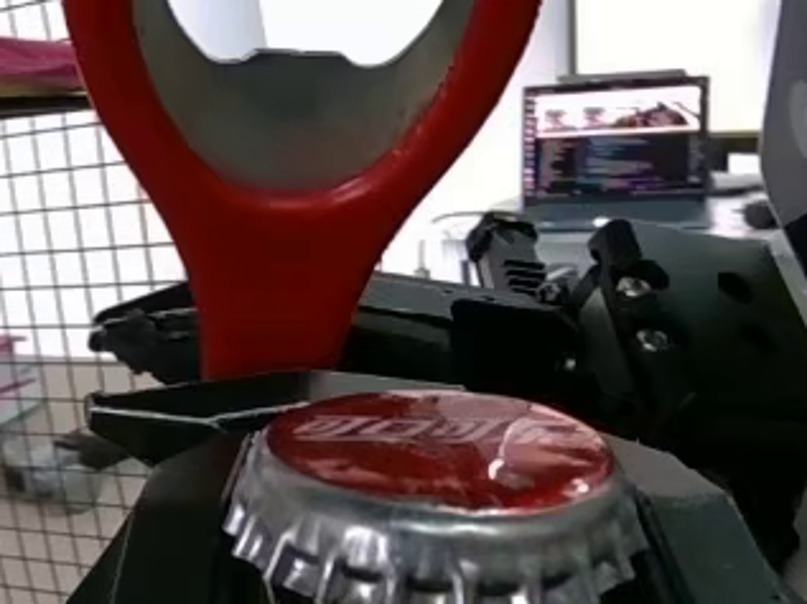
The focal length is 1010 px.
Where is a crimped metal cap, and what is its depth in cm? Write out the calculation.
Location: (444, 505)
Endpoints: (230, 508), (632, 508)
Size in the image = 632 − 230 = 402 px
True size ≈ 2.8 cm
Depth = focal length × true size / size in the image = 1010 × 2.8 / 402 = 7.0 cm
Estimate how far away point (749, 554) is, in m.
0.07
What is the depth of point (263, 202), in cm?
8.8
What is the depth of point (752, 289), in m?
0.14
